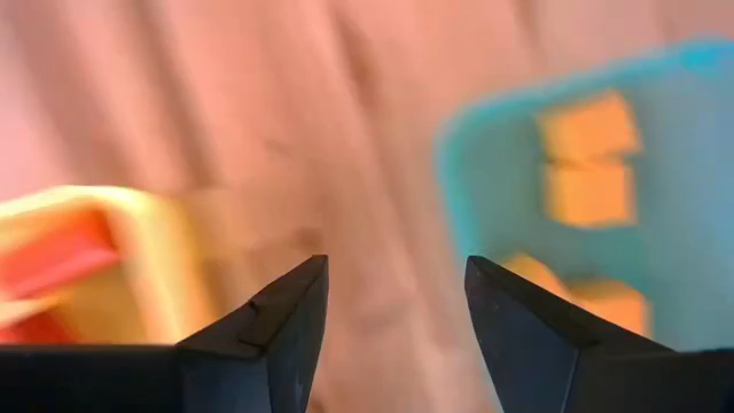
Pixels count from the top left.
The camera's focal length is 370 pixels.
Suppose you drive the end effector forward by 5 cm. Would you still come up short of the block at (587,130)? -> yes
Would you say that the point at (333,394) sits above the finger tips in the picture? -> no
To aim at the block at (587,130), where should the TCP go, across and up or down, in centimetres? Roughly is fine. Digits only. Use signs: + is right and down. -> [10, -3]
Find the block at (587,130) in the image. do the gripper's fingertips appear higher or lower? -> lower
